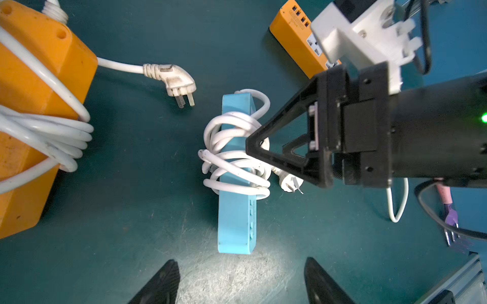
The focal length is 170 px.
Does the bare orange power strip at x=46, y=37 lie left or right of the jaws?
left
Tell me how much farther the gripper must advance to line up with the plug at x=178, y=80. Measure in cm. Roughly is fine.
roughly 14 cm
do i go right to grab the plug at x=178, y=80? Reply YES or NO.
NO
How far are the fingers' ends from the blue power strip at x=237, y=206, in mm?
roughly 60 mm
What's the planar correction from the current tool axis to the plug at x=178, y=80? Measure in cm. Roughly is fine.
7 cm left; 8 cm up
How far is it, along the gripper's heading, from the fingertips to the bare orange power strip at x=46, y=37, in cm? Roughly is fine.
roughly 8 cm
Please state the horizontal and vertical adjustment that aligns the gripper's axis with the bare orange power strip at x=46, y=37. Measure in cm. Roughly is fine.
14 cm left; 11 cm up
